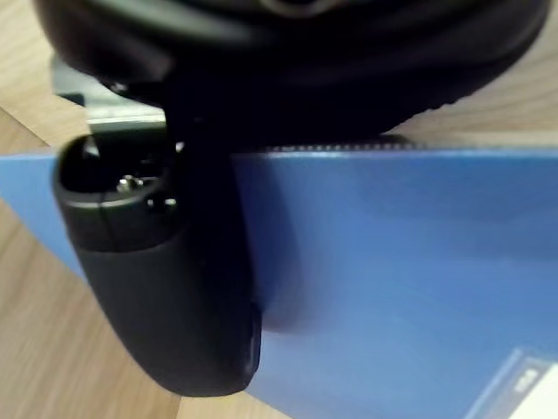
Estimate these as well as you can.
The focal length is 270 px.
**Question:** How far do you reckon pixel (282, 320) is from the blue cover at (394, 281)? Roughly is fine.
**Answer:** 5 cm

**Question:** Report the depth value at pixel (376, 297). Roughly is fine.
**Answer:** 8 cm

**Question:** Work out which of pixel (373, 410) and the blue cover at (394, 281) is closer to the camera.
**Answer:** The blue cover at (394, 281)

**Question:** Hey, which is nearer the camera, pixel (251, 321) or pixel (203, 318)?
**Answer:** Pixel (203, 318)

**Question:** Is pixel (282, 320) further back in the scene than pixel (285, 168)? (Y/N)
**Answer:** Y

**Question:** Work out how far pixel (522, 204) is from the camera's viewpoint. Roughly is fine.
**Answer:** 5 cm

